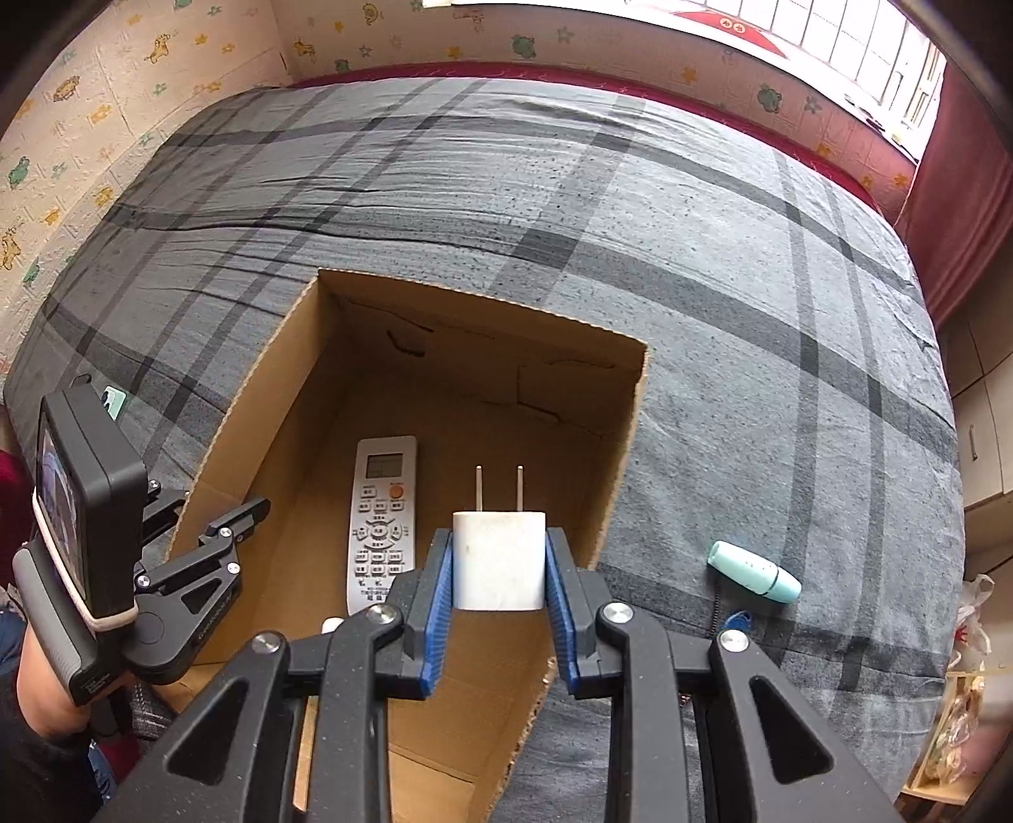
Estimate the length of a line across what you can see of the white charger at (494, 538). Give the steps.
Actual size ≈ 2.6 cm
Endpoints: (453, 538), (545, 538)
Size in pixels = 545 - 453 = 92 px
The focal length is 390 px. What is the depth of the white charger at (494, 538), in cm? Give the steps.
Distance from the camera = focal length × actual size / size in pixels = 390 × 2.6 / 92 = 11.0 cm
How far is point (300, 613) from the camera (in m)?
0.245
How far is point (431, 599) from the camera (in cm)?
8.7
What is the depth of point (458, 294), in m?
0.206
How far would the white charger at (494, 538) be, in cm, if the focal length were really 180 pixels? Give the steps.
Distance from the camera = focal length × actual size / size in pixels = 180 × 2.6 / 92 = 5.1 cm
